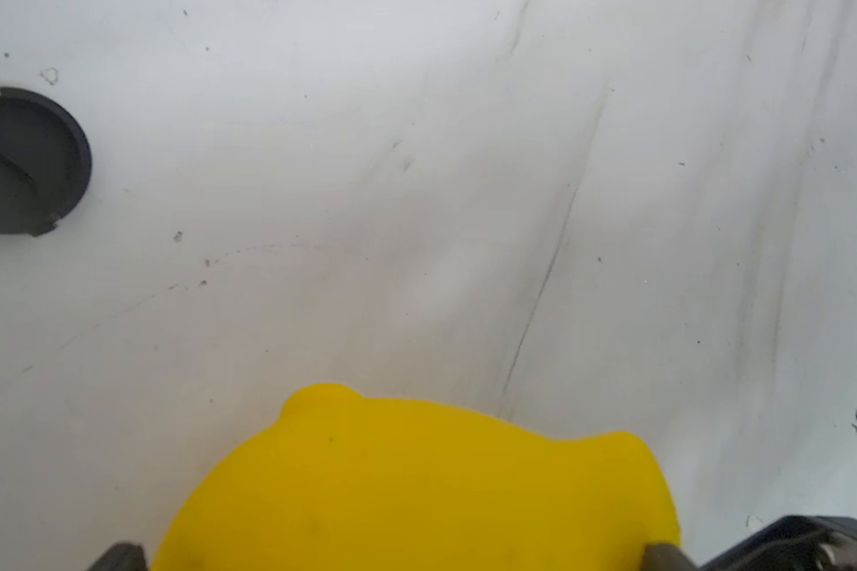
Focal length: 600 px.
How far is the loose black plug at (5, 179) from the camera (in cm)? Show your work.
Real size ≈ 3.5 cm
Edge pixels: (5, 87), (5, 235)
Apparent size = 235 - 87 = 148 px
Distance from the camera = focal length × real size / apparent size = 600 × 3.5 / 148 = 14.2 cm
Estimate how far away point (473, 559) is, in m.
0.086
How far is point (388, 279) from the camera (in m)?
0.193
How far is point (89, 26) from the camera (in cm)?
16.8
